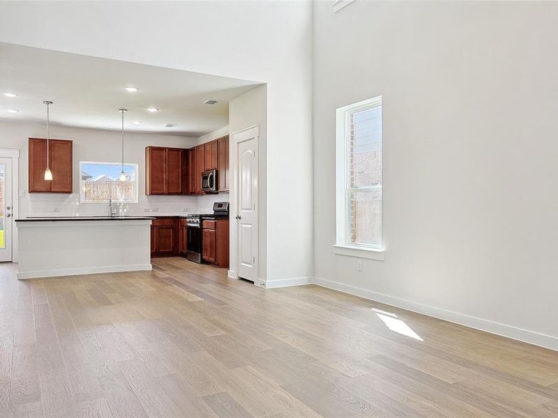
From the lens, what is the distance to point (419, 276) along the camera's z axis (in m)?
4.50

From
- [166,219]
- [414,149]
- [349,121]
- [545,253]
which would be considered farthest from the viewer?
[166,219]

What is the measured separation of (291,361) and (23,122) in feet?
26.2

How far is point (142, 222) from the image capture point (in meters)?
7.73

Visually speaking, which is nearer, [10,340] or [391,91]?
[10,340]

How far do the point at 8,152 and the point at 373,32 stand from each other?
7220 millimetres

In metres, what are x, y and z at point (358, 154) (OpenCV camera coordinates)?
(0.94, -0.65, 5.48)

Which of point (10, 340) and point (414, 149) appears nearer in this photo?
point (10, 340)

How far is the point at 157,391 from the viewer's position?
2618 millimetres

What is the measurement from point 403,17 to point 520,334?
3223 millimetres

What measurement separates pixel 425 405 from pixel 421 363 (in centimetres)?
68

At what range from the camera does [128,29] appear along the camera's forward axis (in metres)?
5.03

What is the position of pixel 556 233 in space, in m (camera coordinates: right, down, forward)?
(2.01, 0.18, 3.32)

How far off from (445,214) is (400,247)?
0.68 m

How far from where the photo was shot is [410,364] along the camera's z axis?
3028mm

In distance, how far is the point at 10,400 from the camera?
2525 mm

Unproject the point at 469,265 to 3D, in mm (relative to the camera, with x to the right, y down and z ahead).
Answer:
(1655, 493, 3998)

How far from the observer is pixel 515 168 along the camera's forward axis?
3604 mm

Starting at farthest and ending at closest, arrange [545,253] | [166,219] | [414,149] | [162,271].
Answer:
[166,219]
[162,271]
[414,149]
[545,253]

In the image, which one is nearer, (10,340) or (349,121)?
(10,340)

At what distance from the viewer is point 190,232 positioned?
9.12 m

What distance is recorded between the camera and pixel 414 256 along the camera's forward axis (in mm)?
4562

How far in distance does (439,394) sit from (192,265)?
6340 millimetres
